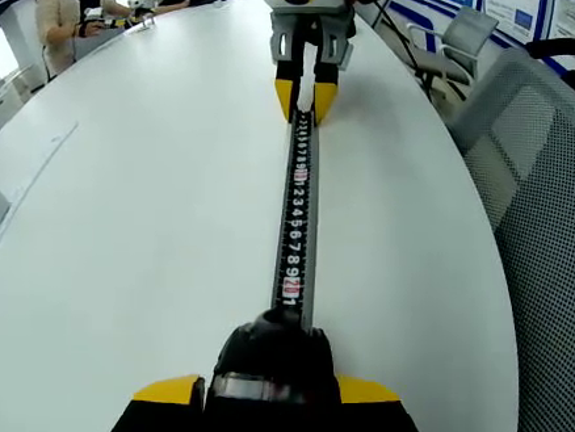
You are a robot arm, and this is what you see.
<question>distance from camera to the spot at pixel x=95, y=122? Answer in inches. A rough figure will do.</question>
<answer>15</answer>
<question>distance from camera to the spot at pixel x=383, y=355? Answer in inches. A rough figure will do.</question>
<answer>6</answer>
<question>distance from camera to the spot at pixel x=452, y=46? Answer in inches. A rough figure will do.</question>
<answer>58</answer>
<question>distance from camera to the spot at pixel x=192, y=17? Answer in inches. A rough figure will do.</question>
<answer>37</answer>
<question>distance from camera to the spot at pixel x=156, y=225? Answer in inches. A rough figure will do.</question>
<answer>9</answer>
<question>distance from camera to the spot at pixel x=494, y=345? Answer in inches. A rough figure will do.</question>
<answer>6</answer>
